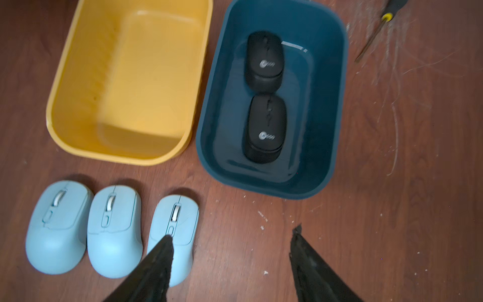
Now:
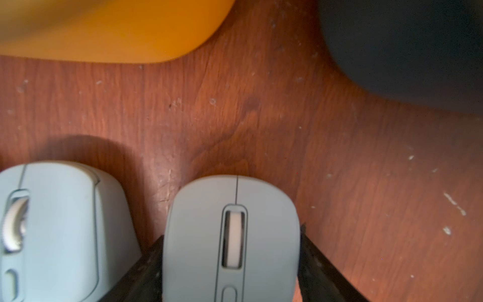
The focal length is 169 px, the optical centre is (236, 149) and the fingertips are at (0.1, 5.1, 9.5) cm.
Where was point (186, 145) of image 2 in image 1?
[167, 185]
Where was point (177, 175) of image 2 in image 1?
[162, 195]
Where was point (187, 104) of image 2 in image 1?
[170, 171]
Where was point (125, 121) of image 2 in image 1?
[147, 176]
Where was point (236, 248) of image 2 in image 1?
[175, 215]
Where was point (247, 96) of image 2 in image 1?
[190, 171]
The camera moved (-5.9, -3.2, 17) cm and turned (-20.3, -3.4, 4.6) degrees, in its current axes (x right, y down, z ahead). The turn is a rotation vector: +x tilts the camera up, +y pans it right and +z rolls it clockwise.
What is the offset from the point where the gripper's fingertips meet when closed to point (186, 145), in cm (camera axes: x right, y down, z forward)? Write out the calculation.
In image 1: (167, 185)
Lens distortion: small, but non-square pixels can throw off triangulation
Depth ≈ 8.4 cm
Right of the camera = (x − centre x) × depth ÷ focal length = (186 − 236) × 8.4 ÷ 169 = -2.5 cm
Down from the camera = (y − centre y) × depth ÷ focal length = (145 − 149) × 8.4 ÷ 169 = -0.2 cm
From the fingertips = (right, down, depth) − fingertips = (-2.5, -0.2, 8.4) − (0.1, 5.1, 9.5) = (-2.6, -5.3, -1.1) cm
Is that point where the fingertips would close? no
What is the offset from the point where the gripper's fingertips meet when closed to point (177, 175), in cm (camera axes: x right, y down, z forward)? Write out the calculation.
In image 1: (162, 195)
Lens distortion: small, but non-square pixels can throw off triangulation
Depth ≈ 8.7 cm
Right of the camera ≈ -3.0 cm
Down from the camera ≈ 1.2 cm
From the fingertips = (right, down, depth) − fingertips = (-3.0, 1.2, 8.7) − (0.1, 5.1, 9.5) = (-3.1, -3.9, -0.8) cm
Is that point where the fingertips would close? no
